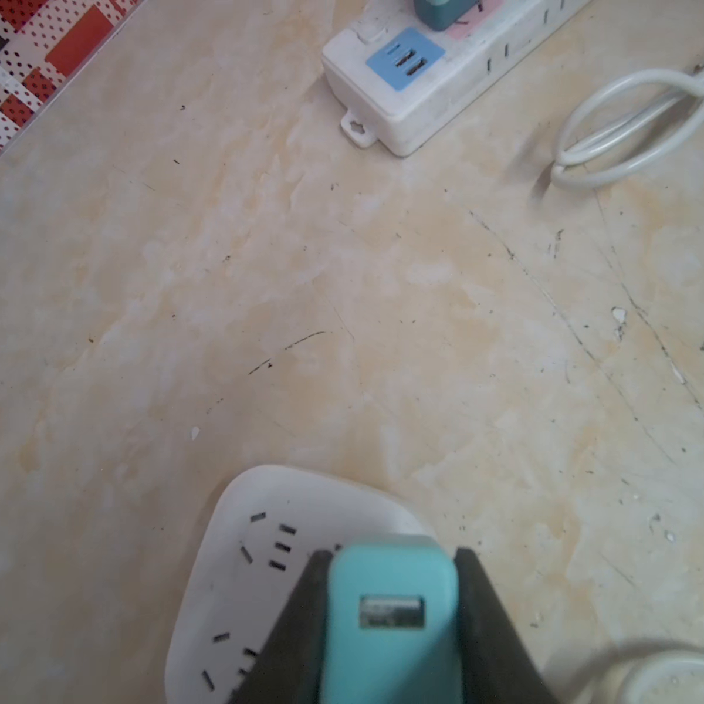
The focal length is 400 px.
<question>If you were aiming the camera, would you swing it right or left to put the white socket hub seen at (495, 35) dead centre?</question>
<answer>Right</answer>
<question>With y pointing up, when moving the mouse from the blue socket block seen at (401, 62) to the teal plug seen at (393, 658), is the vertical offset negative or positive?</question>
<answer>Negative</answer>
